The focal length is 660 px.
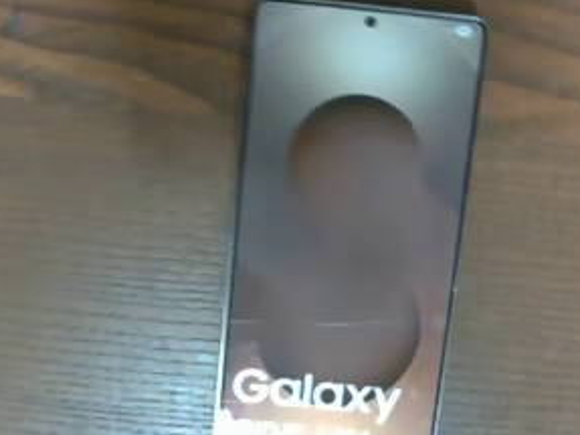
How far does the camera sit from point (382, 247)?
8.68 inches

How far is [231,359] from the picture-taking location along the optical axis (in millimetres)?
222

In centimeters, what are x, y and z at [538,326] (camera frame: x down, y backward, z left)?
(3.9, -23.4, -8.9)

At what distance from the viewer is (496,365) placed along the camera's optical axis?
235mm

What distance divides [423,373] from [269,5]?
13.2cm

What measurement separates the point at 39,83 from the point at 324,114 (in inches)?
3.76

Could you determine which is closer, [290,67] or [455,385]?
[290,67]

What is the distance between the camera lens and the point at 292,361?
22.3 cm

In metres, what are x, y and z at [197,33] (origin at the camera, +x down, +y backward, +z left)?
(-0.061, -0.222, 0.031)

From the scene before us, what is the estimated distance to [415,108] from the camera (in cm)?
21.6

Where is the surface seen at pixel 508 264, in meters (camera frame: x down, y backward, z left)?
(0.017, -0.232, -0.077)

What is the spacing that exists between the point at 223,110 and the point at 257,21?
1.23 inches

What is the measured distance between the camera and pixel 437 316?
22.3 cm

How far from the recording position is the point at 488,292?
23.3 centimetres

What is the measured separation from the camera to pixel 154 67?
0.729 feet

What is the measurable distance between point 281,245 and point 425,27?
0.277ft

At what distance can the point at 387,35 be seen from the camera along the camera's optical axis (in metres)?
0.214

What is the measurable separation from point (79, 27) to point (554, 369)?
204mm

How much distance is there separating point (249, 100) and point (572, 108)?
11.2 centimetres
